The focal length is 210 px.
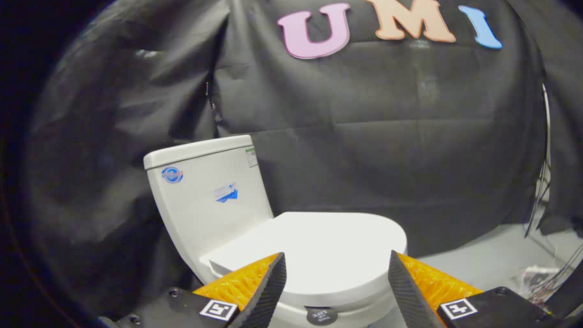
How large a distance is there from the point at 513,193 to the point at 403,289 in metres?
0.874

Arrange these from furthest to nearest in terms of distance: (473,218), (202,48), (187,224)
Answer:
(202,48), (473,218), (187,224)

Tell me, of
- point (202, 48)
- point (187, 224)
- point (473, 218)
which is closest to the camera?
point (187, 224)

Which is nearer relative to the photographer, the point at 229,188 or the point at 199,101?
the point at 229,188

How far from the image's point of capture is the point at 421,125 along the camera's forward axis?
572mm

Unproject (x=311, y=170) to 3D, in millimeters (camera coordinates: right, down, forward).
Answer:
(68, 26, 715)

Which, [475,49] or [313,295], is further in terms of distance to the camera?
[475,49]

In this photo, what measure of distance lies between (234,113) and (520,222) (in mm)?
1310

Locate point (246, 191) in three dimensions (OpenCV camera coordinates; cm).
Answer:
(-12.7, 8.4, 57.7)

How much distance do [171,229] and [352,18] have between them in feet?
3.049

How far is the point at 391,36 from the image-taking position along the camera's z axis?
545mm

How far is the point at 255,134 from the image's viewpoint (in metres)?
0.758

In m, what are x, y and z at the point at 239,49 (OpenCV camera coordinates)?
(-0.241, -0.521, 0.720)

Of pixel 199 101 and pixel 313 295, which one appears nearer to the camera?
pixel 313 295

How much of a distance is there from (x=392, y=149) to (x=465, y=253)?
1.660 ft

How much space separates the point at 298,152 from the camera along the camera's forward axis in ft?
2.365

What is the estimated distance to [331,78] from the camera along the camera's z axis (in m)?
0.645

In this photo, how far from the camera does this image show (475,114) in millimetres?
499

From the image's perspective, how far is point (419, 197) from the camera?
1.977 ft

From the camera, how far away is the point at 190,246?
417mm

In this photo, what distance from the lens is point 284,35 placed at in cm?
66.5

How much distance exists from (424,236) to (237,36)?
117.2 cm

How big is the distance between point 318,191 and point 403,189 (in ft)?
0.958
